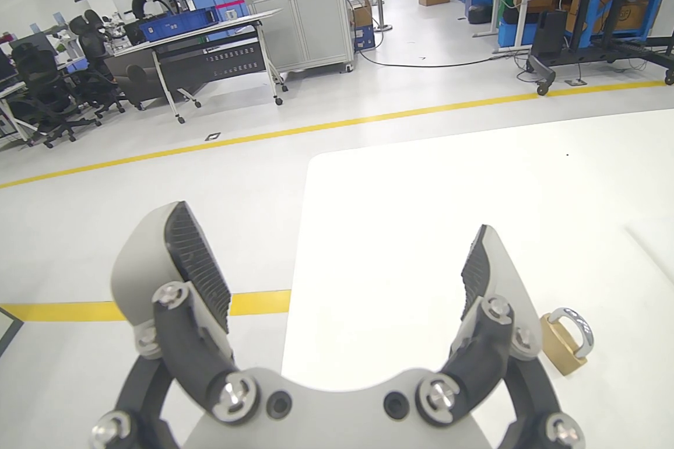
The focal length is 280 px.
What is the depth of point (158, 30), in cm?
231.3
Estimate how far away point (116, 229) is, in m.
1.699
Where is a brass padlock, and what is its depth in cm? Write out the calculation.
Pixel: (564, 353)
Edge pixels: (550, 314), (583, 364)
Apparent size = √((583 - 550)² + (364 - 314)²) = 60 px
Physical size ≈ 4.6 cm
Distance from the camera = focal length · physical size / apparent size = 280 · 4.6 / 60 = 21.5 cm
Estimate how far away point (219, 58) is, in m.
2.565
